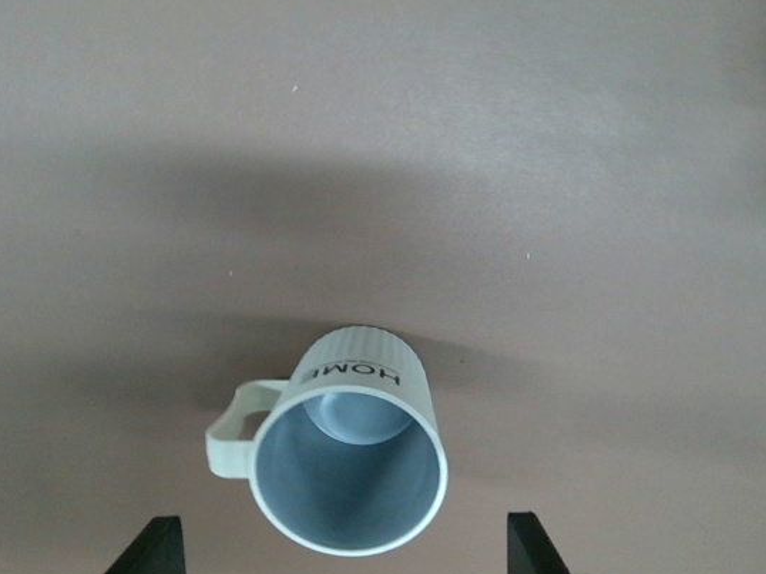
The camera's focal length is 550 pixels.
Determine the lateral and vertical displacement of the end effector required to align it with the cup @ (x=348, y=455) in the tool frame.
Left: 0.008 metres / down: 0.036 metres
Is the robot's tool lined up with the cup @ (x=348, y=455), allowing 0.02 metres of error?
No
